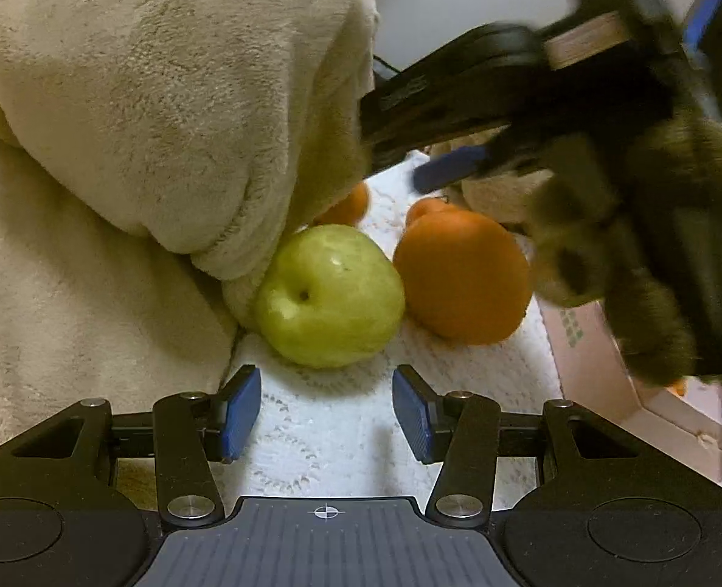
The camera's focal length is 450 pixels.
[INFO] point [340, 447] distance from lens: 6.8 inches
[INFO] point [431, 322] distance from lens: 9.5 inches
[INFO] point [377, 227] distance from lens: 12.2 inches
[INFO] point [343, 310] distance from lens: 6.9 inches
[INFO] point [90, 239] distance from lens: 5.5 inches
[INFO] point [584, 418] distance from lens: 3.5 inches
[INFO] depth to point [219, 291]: 7.3 inches
